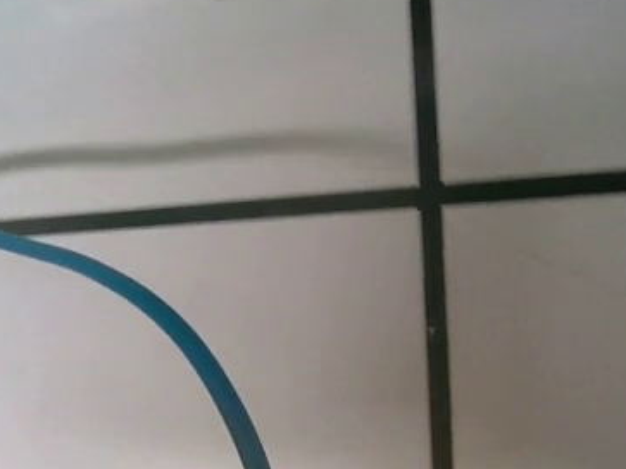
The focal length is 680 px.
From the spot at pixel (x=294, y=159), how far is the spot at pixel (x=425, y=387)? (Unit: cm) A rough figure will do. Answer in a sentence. The segment joining the spot at pixel (x=294, y=159) and the spot at pixel (x=425, y=387) has a length of 5 cm.
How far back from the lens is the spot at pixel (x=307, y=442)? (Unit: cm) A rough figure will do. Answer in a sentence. The depth of the spot at pixel (x=307, y=442) is 12 cm.
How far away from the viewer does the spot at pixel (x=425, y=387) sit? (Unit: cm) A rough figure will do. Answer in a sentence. From the lens, the spot at pixel (x=425, y=387) is about 12 cm away.
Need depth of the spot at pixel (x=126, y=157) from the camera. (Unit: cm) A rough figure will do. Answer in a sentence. From where the picture was taken, the spot at pixel (x=126, y=157) is about 13 cm away.
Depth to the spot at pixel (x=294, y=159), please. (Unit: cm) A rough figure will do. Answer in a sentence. The spot at pixel (x=294, y=159) appears at a camera distance of 12 cm.
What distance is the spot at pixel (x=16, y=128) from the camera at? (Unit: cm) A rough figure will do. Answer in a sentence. The distance between the lens and the spot at pixel (x=16, y=128) is 14 cm.
